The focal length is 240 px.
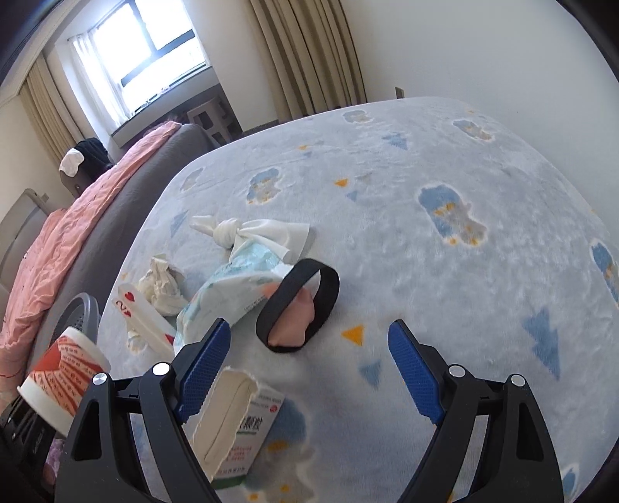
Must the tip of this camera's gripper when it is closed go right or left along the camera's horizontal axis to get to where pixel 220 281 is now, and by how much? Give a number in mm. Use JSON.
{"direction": "left", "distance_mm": 62}

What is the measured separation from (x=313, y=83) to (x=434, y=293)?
180.7 cm

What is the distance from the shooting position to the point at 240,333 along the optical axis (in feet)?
0.575

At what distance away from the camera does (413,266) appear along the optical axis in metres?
0.169

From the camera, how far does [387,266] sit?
17.6 centimetres

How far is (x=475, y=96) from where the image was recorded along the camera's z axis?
1.361 feet

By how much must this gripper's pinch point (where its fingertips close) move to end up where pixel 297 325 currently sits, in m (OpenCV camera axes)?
(-0.009, 0.006, 0.017)

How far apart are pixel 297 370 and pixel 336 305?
5.4 centimetres

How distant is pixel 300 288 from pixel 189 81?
7.525 feet

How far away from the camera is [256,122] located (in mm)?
1744

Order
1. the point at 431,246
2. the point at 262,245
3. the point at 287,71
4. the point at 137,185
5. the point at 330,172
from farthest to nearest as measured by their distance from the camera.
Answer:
1. the point at 287,71
2. the point at 137,185
3. the point at 330,172
4. the point at 262,245
5. the point at 431,246

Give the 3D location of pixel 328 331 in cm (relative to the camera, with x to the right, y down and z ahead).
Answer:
(1.2, 5.0, 15.8)

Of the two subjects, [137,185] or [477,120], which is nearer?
[477,120]

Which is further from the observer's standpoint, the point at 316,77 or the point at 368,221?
the point at 316,77

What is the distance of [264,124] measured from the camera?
5.774 feet

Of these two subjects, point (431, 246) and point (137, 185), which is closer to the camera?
point (431, 246)

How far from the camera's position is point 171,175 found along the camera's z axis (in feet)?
2.414

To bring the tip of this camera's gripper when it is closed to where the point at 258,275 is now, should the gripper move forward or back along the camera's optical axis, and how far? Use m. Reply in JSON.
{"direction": "forward", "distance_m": 0.029}

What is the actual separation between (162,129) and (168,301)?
1060 mm

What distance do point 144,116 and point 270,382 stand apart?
8.648 ft

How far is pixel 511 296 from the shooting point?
126 mm

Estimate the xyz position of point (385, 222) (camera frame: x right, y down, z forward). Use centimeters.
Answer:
(6.7, -3.3, 20.4)

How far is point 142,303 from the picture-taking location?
168 mm

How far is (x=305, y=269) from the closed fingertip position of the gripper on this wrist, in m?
0.036

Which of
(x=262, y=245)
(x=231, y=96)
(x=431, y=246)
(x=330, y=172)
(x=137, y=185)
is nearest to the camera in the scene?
(x=431, y=246)

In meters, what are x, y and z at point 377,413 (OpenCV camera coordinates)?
(0.039, 0.091, 0.115)

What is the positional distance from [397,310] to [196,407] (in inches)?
5.28
